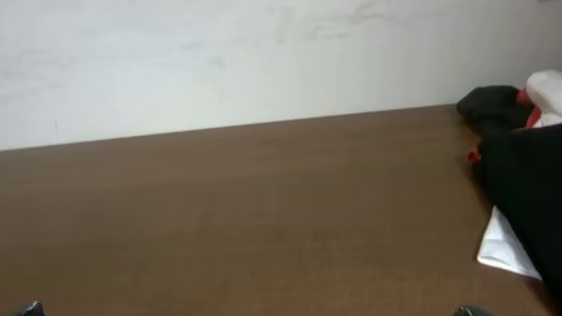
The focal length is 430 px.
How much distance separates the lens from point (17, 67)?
58.8 cm

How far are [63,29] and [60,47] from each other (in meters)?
0.027

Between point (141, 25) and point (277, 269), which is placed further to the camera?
point (141, 25)

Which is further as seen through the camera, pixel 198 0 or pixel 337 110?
pixel 337 110

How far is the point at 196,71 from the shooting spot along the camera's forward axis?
1.967ft

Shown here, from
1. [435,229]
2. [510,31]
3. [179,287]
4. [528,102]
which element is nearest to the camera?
[179,287]

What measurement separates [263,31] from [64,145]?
1.151 ft

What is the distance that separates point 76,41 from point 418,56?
0.476 metres

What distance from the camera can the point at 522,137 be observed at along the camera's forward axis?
437 mm

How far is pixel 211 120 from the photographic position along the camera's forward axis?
0.634 metres

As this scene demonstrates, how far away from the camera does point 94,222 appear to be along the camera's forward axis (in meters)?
0.441

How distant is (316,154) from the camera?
1.727ft

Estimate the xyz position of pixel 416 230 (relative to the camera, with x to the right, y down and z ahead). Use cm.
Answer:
(11.9, 6.4, 38.4)

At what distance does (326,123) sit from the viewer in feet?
1.998

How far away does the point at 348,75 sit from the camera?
0.611m

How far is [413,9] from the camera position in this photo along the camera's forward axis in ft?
1.887

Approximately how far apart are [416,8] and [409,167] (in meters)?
0.231

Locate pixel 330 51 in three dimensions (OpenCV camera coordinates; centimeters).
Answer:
(6.6, -14.6, 59.5)

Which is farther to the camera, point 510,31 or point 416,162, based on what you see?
point 510,31

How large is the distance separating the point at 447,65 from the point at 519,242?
0.328 m

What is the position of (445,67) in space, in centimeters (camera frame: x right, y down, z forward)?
(22.7, -12.6, 61.3)

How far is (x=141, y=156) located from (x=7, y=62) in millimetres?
245

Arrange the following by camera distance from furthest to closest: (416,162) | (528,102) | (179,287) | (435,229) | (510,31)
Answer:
1. (510,31)
2. (528,102)
3. (416,162)
4. (435,229)
5. (179,287)
